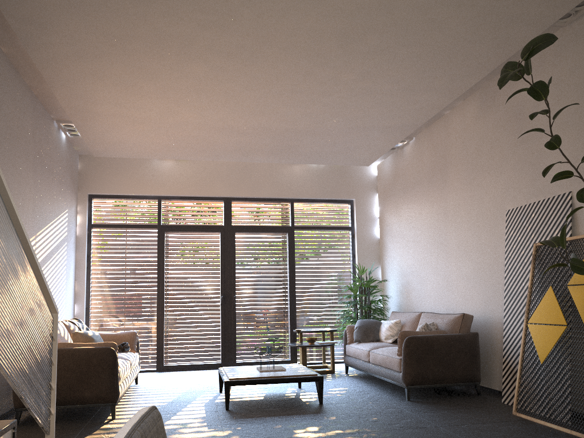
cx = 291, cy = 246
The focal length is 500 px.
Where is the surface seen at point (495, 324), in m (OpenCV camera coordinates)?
(2.29, 0.87, 5.68)

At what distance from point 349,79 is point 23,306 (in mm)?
4025

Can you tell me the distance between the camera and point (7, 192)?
2.27 m

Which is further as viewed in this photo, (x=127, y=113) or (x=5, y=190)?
(x=127, y=113)

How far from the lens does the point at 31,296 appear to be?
267cm

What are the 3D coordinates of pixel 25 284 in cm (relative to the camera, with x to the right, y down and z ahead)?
(-136, 19, 257)

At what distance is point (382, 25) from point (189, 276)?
547cm

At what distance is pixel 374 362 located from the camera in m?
6.34

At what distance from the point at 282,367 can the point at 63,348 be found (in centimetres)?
235

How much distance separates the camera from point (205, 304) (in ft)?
28.0

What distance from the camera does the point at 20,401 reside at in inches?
184

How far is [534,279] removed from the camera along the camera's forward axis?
484cm

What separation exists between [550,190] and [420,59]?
1.77 m

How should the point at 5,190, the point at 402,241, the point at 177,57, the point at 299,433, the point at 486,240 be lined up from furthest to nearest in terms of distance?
1. the point at 402,241
2. the point at 486,240
3. the point at 177,57
4. the point at 299,433
5. the point at 5,190

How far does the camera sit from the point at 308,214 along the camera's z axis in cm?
908

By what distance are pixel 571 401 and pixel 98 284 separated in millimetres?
6824

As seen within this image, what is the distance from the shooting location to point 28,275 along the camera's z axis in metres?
2.62

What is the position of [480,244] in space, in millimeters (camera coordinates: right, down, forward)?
(2226, -28, 5965)

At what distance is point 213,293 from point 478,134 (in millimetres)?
4873

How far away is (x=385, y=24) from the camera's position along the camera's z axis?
4322mm

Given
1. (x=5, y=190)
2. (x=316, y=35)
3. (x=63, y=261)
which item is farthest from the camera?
(x=63, y=261)

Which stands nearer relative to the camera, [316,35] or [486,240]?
[316,35]

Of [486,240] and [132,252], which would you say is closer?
[486,240]
